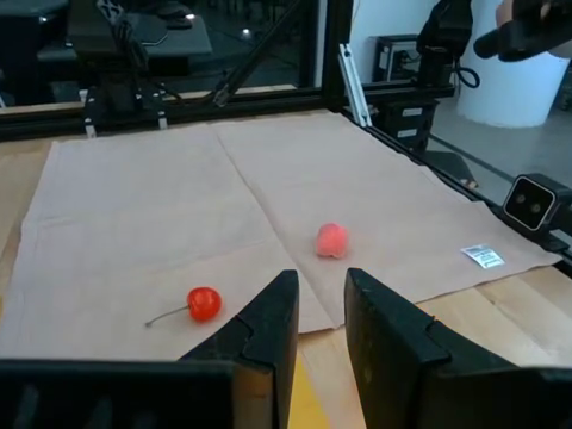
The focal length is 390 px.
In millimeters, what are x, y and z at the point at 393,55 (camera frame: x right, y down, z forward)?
(912, -1345, 3262)

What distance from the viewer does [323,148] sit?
56.1 centimetres

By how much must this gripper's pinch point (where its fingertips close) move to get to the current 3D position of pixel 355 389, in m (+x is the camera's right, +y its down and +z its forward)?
(0.034, 0.090, 0.131)

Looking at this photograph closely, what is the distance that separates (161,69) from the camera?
86.5cm

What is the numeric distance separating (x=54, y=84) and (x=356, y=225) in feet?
2.517

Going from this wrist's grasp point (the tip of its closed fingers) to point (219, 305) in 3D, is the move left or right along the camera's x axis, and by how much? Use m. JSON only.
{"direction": "left", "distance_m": 0.059}

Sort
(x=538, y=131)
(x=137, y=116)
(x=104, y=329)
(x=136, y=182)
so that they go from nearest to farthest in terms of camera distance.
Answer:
(x=104, y=329)
(x=136, y=182)
(x=137, y=116)
(x=538, y=131)

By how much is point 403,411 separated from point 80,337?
0.266 metres

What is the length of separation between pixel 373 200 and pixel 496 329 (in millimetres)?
192

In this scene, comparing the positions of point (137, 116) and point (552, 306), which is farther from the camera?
point (137, 116)

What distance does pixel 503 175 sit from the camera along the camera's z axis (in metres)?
2.353

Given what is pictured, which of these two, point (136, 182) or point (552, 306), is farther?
point (136, 182)

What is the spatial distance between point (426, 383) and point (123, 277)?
30.8 cm

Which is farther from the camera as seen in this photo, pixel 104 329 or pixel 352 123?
pixel 352 123

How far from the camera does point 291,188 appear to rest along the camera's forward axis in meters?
0.457

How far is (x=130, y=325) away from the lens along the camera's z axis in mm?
277

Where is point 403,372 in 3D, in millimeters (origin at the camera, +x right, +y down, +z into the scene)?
(19, 26, 63)

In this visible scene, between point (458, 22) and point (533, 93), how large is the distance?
8.914 ft

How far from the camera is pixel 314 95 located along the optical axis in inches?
27.99

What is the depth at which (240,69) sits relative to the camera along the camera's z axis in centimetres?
63.2

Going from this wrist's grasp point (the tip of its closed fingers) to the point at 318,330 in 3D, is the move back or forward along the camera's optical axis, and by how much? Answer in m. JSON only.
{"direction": "forward", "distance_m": 0.170}

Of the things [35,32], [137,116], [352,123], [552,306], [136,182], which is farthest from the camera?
[35,32]

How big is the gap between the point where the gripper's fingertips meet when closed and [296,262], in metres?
0.234

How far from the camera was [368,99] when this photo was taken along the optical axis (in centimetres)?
73.1

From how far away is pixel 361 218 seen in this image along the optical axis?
1.329ft

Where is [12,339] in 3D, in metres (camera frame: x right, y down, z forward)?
(-0.189, 0.086, 0.263)

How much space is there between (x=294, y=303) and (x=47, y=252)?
0.341m
